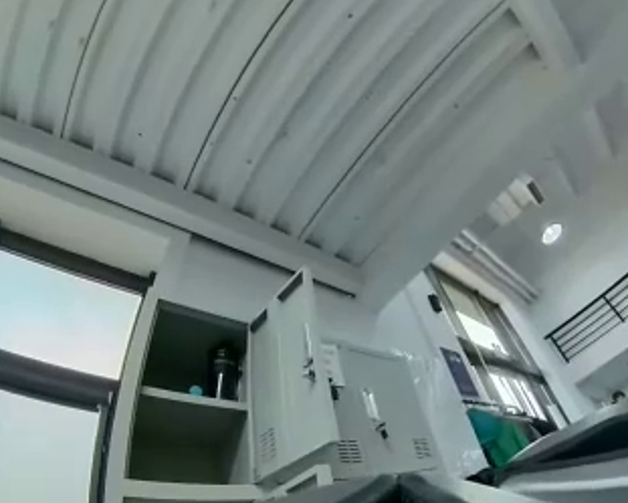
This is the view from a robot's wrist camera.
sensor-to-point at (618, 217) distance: 437 centimetres
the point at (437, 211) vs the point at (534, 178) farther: The point at (534, 178)
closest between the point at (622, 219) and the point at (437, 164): The point at (437, 164)
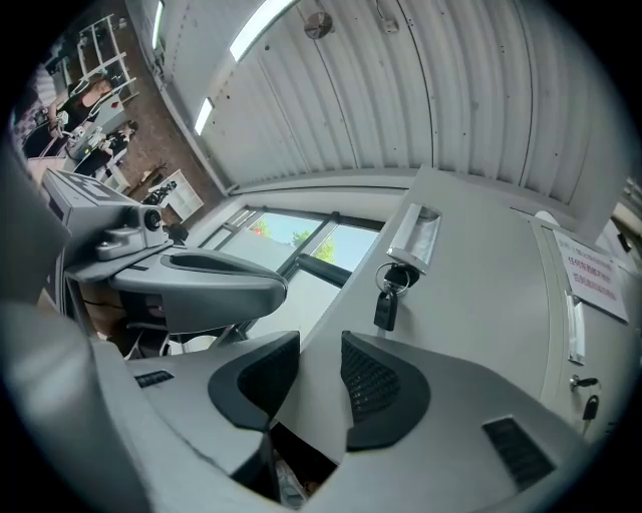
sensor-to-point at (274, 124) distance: 148 centimetres
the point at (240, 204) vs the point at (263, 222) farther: The point at (240, 204)
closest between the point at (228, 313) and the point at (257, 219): The point at (228, 313)
